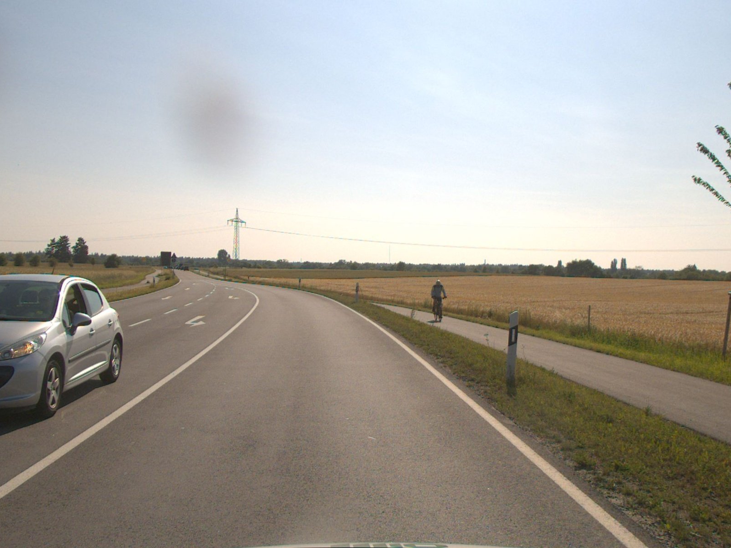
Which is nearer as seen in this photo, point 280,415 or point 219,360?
point 280,415

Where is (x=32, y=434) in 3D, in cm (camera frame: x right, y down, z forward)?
(-321, 147, 705)

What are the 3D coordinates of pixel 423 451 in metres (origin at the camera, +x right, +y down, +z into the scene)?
(0.51, 1.49, 6.50)

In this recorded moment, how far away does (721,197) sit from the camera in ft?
58.3

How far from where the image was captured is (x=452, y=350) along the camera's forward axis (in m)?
14.6

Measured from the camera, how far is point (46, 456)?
6054mm

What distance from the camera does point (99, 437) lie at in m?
6.88

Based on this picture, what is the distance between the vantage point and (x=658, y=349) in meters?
20.6

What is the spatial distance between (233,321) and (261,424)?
1550 centimetres

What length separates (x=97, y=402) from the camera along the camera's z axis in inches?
345

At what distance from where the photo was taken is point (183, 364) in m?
12.4

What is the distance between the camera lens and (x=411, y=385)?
404 inches

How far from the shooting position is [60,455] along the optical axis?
619 centimetres

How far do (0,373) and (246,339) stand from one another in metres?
9.98

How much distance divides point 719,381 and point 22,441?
12.2 metres

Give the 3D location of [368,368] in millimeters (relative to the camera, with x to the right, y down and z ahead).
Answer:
(44, 1466, 11984)

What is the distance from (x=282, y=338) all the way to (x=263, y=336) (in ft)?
2.95

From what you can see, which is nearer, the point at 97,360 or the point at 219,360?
the point at 97,360

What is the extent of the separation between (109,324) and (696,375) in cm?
1142

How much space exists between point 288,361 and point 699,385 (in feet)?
23.8

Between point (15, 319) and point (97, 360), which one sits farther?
point (97, 360)

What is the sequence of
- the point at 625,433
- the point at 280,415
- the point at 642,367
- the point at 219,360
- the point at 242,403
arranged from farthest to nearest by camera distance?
1. the point at 642,367
2. the point at 219,360
3. the point at 242,403
4. the point at 280,415
5. the point at 625,433

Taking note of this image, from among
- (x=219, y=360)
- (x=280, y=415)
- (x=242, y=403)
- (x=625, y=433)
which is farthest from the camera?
(x=219, y=360)
